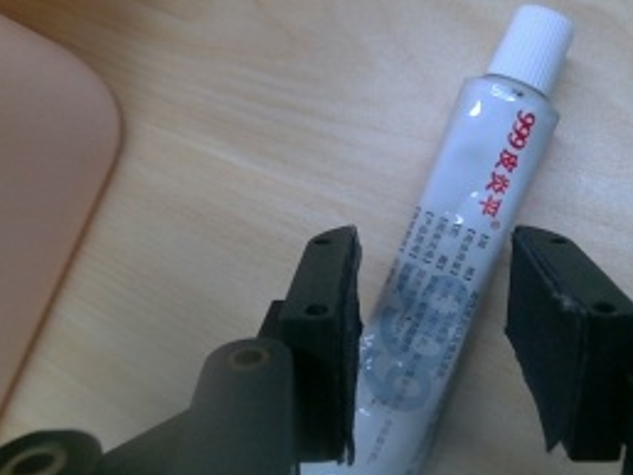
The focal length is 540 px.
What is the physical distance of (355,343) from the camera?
0.089 metres

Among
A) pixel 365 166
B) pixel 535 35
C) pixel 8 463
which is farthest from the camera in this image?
pixel 365 166

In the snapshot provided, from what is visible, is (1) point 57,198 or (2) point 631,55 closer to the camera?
(2) point 631,55

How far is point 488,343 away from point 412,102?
6.0cm

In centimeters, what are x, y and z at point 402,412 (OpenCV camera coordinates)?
(1.9, 3.8, 11.3)

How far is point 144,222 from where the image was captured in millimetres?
153

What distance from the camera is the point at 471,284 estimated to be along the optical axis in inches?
4.22

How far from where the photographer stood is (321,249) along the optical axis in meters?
0.091

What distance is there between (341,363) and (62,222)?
0.339 ft

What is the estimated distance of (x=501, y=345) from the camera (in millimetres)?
117

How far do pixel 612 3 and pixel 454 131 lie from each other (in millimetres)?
48

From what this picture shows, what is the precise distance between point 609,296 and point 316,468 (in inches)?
3.10

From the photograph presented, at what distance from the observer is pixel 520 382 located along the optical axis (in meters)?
0.115

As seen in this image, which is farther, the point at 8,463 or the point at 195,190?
the point at 195,190

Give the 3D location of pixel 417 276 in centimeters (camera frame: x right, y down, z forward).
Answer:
(2.1, 0.8, 11.0)

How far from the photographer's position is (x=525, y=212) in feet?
0.384

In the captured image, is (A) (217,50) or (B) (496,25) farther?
(A) (217,50)

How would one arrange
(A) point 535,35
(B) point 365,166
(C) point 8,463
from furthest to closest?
1. (B) point 365,166
2. (A) point 535,35
3. (C) point 8,463

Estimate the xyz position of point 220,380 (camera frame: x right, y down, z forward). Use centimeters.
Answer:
(-1.1, 1.7, 6.7)

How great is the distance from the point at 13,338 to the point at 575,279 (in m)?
0.143

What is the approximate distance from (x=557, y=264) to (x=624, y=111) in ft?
0.180

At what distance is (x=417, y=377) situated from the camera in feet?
0.366

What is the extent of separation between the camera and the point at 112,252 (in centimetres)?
15.6
